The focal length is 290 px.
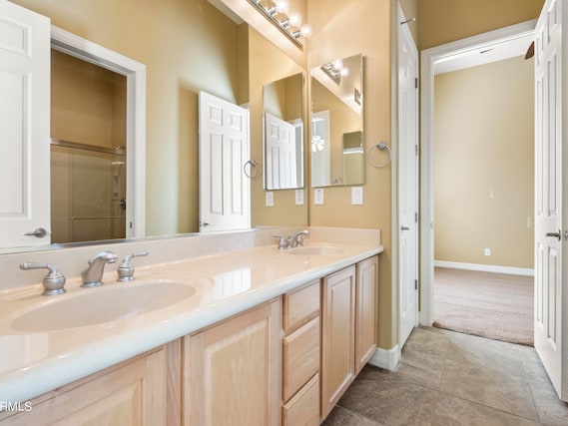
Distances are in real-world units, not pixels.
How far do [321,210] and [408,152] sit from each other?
0.80 meters

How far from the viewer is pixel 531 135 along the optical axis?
4.23 m

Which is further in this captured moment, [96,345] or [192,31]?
[192,31]

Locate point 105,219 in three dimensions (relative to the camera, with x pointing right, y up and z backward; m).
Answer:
(-0.65, -0.02, -1.06)

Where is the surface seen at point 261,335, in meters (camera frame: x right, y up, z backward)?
(-0.07, -0.38, -0.92)

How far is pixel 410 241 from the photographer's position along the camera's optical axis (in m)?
2.32

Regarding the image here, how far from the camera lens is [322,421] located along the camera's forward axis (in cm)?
136

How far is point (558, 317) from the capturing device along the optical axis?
61.1 inches

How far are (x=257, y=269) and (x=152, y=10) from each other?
3.72 ft

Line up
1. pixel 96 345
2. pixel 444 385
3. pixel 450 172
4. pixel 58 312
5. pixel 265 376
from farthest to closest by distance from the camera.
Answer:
1. pixel 450 172
2. pixel 444 385
3. pixel 265 376
4. pixel 58 312
5. pixel 96 345

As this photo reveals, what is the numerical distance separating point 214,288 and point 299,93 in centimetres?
179

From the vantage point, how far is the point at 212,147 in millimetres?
1457

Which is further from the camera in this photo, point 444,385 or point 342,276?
point 444,385

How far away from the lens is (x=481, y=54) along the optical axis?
4278 millimetres

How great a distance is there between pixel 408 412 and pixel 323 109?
1920 mm

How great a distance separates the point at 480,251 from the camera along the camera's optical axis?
4650mm

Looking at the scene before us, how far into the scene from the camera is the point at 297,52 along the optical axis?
2179 mm

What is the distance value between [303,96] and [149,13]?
1.27 meters

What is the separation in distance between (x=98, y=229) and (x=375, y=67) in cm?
185

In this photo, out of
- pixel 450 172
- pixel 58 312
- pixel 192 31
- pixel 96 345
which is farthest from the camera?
pixel 450 172

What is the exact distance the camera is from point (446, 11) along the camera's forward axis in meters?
2.50

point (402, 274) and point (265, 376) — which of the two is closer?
point (265, 376)

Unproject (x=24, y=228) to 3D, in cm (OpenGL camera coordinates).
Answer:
(-78, -5, -87)
